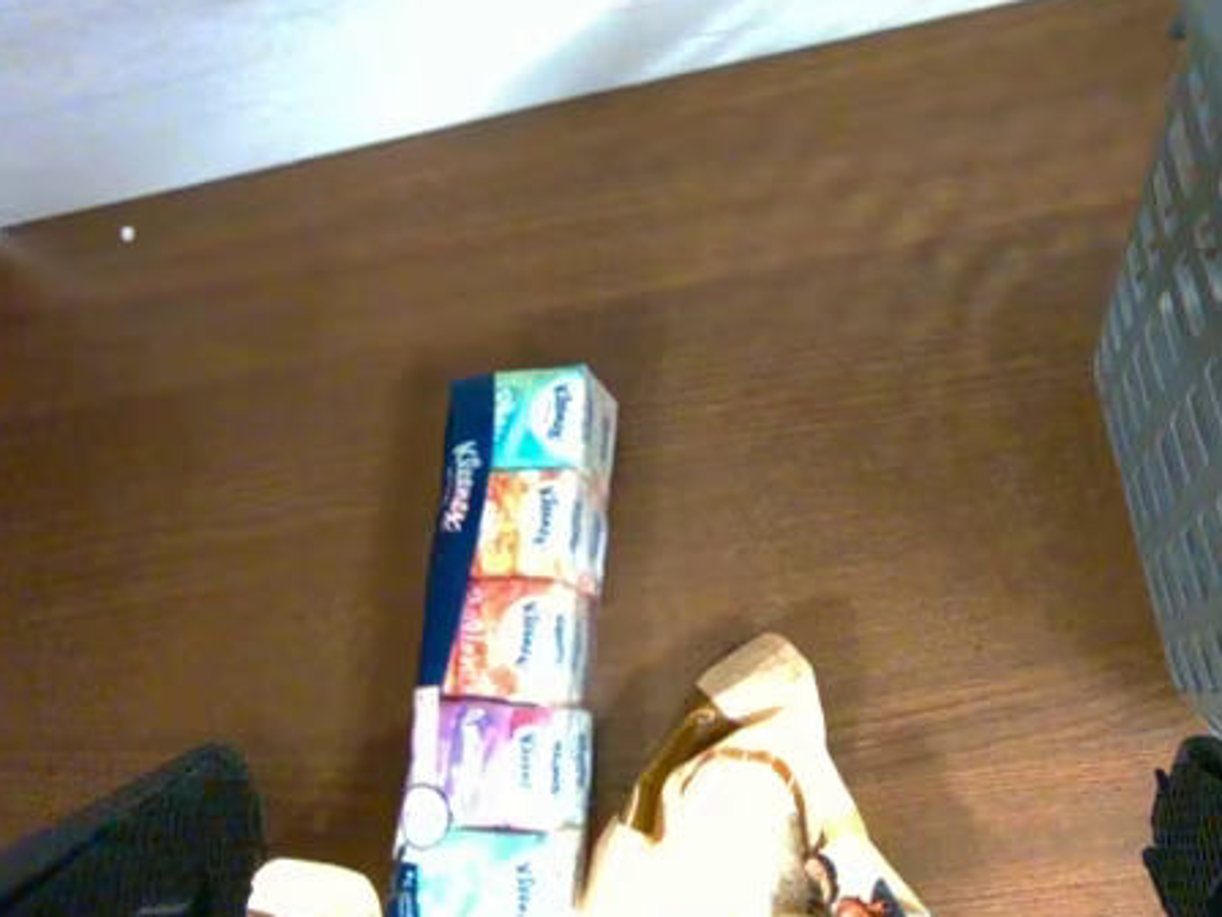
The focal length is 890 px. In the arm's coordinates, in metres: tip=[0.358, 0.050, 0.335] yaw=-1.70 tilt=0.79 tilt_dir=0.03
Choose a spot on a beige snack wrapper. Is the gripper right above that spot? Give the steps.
Beige snack wrapper: at (737, 858)
Where the gripper would land: (838, 776)
Gap right in the picture ≈ -0.044 m
Gap up in the picture ≈ -0.034 m
Picture right, in the arm's axes = (cos(yaw), sin(yaw)) = (cos(-1.70), sin(-1.70)) = (-0.129, -0.992)
Picture up, in the arm's axes = (-sin(yaw), cos(yaw)) = (0.992, -0.129)
Move = gap right × picture right + gap up × picture up = -0.044 × (-0.129, -0.992) + (-0.034) × (0.992, -0.129) = (-0.028, 0.048) m
Target = tip + move = (0.358, 0.050) + (-0.028, 0.048) = (0.330, 0.098) m
Distance to move = √((-0.028)² + 0.048²) = 0.056 m
Lined up (within 0.02 m)? 0.056 ≥ 0.02, so no
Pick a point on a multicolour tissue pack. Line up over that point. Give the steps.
Multicolour tissue pack: at (495, 801)
Where the gripper would land: (838, 776)
Gap right in the picture ≈ -0.145 m
Gap up in the picture ≈ -0.011 m
Picture right, in the arm's axes = (cos(yaw), sin(yaw)) = (cos(-1.70), sin(-1.70)) = (-0.129, -0.992)
Picture up, in the arm's axes = (-sin(yaw), cos(yaw)) = (0.992, -0.129)
Move = gap right × picture right + gap up × picture up = -0.145 × (-0.129, -0.992) + (-0.011) × (0.992, -0.129) = (0.008, 0.145) m
Target = tip + move = (0.358, 0.050) + (0.008, 0.145) = (0.366, 0.195) m
Distance to move = √(0.008² + 0.145²) = 0.145 m
Lined up before moving (within 0.02 m)? 0.145 ≥ 0.02, so no
